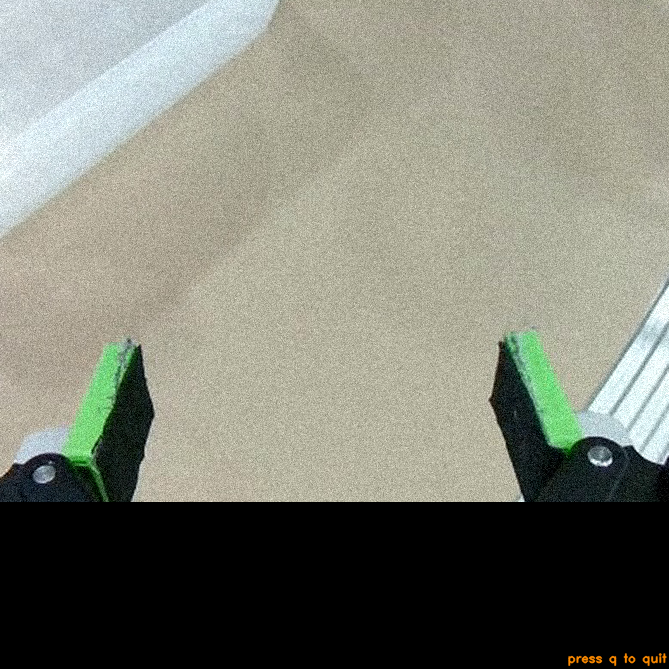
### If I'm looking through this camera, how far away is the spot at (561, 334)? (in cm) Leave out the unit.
45.4

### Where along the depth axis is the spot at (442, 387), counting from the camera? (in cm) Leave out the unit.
42.1

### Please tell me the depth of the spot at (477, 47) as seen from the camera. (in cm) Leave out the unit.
51.3

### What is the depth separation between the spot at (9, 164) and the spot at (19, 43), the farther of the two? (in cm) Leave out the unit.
12.6

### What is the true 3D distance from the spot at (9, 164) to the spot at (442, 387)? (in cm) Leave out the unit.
30.9

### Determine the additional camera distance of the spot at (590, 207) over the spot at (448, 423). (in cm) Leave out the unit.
7.8

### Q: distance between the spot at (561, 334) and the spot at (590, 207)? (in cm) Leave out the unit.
11.5

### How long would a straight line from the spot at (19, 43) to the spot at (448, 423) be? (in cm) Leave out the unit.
42.0

